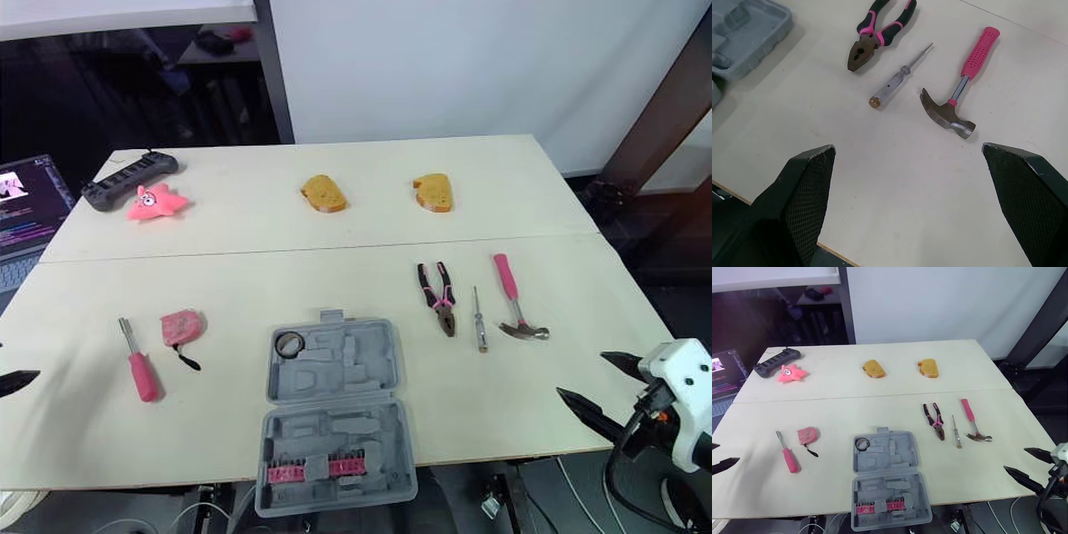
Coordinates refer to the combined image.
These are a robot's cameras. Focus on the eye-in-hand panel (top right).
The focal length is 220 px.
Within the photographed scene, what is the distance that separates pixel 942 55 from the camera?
11.31 inches

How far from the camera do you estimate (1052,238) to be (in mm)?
61

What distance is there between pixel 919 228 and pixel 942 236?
23 millimetres

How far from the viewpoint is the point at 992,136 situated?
248mm

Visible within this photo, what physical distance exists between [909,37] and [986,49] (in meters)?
0.104

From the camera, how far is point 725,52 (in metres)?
0.253

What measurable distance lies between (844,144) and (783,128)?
0.067 meters

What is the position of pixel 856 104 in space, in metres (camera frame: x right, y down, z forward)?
(-0.041, -0.034, 0.248)

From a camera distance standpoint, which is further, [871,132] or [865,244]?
[871,132]

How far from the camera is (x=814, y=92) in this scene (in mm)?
249

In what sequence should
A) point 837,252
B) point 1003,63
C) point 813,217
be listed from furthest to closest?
point 1003,63, point 837,252, point 813,217

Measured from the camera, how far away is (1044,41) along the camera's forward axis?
1.053 ft

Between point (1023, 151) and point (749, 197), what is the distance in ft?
0.742

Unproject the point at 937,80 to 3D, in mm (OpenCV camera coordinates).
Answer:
(56, -67, 271)

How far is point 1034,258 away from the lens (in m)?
0.068

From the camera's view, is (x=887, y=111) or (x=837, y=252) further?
(x=887, y=111)

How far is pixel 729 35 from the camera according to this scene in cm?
26.5
